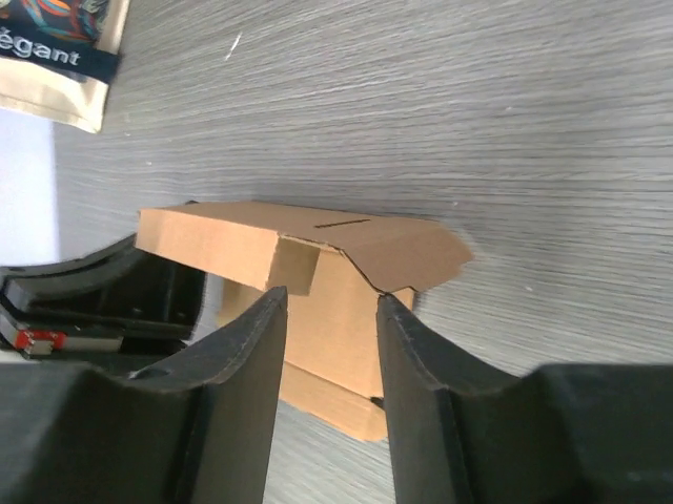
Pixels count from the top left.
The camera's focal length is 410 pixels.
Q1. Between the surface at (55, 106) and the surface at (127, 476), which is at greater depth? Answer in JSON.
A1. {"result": "surface at (55, 106)"}

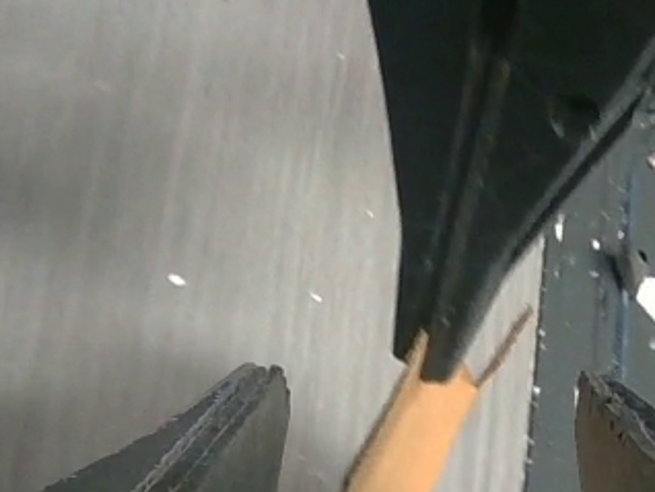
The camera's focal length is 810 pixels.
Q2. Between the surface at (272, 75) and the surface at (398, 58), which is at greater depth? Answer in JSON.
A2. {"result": "surface at (272, 75)"}

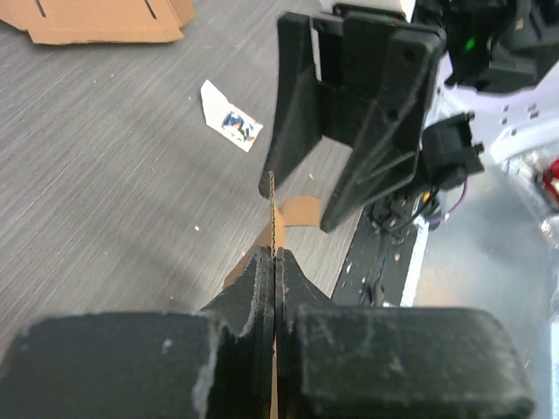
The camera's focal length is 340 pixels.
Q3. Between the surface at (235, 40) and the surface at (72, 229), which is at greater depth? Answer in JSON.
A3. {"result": "surface at (235, 40)"}

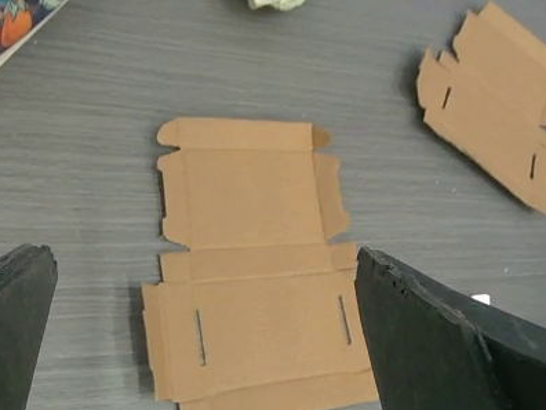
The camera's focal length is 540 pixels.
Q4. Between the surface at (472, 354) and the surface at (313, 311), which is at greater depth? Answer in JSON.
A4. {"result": "surface at (313, 311)"}

